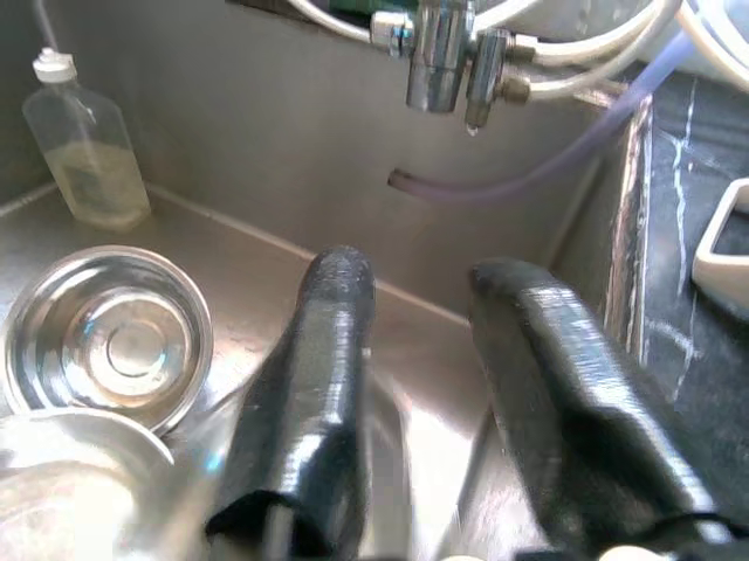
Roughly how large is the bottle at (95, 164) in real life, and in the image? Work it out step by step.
True span ≈ 17.2 cm
Edges: (42, 50), (126, 229)
Apparent span = √((126 − 42)² + (229 − 50)²) = 198 px
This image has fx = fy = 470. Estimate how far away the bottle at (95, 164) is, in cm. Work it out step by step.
Depth = focal length × true span ÷ apparent span = 470 × 17.2 ÷ 198 = 40.8 cm
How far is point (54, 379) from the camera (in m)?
0.354
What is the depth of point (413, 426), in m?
0.377
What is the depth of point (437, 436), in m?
0.373
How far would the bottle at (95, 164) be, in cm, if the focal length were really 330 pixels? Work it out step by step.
Depth = focal length × true span ÷ apparent span = 330 × 17.2 ÷ 198 = 28.7 cm
